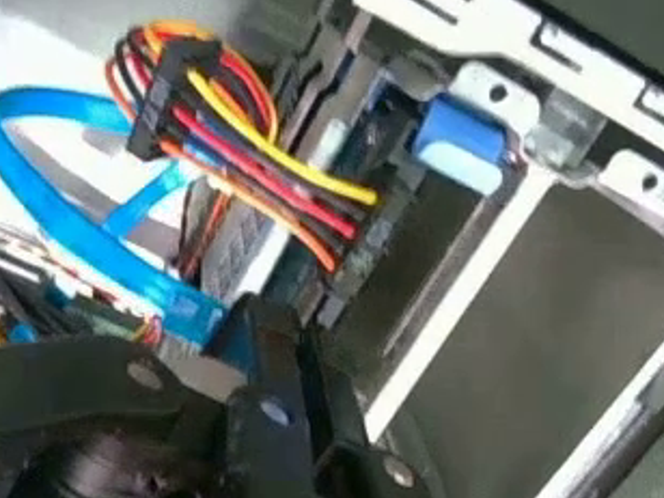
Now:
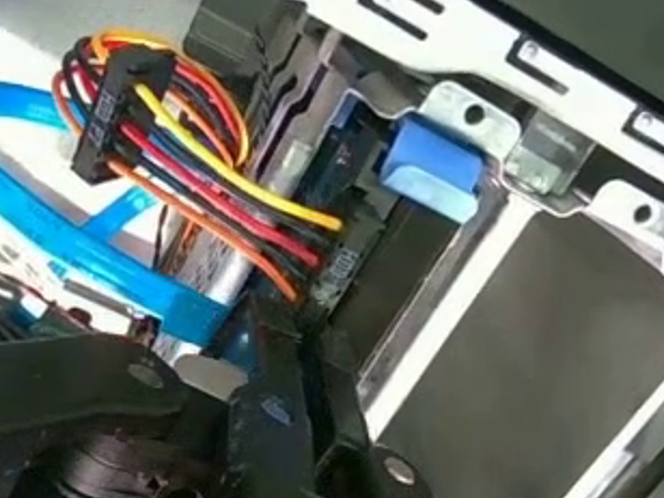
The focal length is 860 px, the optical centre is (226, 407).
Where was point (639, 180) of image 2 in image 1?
[646, 151]
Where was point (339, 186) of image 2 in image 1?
[371, 163]
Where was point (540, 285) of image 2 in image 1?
[547, 259]
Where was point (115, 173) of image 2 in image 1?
[164, 152]
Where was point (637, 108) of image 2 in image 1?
[645, 85]
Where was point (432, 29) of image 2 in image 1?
[462, 15]
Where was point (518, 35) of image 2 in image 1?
[539, 20]
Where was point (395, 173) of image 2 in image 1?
[425, 149]
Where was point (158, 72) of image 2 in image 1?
[207, 60]
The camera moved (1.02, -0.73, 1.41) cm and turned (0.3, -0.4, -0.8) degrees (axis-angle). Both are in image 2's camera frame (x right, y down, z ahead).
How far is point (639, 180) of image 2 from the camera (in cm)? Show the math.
Match in image 1: (646, 151)
Lens distortion: small
With the camera's turn undone = (646, 151) rotated by (-0.3, 0.4, 0.8) degrees = (656, 161)
Parallax in y = 161 - 180 = -19 px
Pixels from centre = 161 - 407 = -246 px
Depth = (focal length * move down - pixels from centre * move ahead) / parallax = (860 * (-0.73) - (-246) * 1.41) / (-19) = (-627.8 - (-346.86)) / (-19) = -280.94 / (-19) = 14.8 cm
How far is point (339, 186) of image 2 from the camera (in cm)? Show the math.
Match in image 1: (371, 163)
Lens distortion: small
With the camera's turn undone = (371, 163) rotated by (-0.3, 0.4, 0.8) degrees = (380, 170)
Parallax in x = 380 - 339 = 41 px
Pixels from centre = 380 - 226 = 154 px
Depth = (focal length * move right - pixels from centre * move ahead) / parallax = (860 * 1.02 - 154 * 1.41) / 41 = (877.2 - 217.14) / 41 = 660.06 / 41 = 16.1 cm
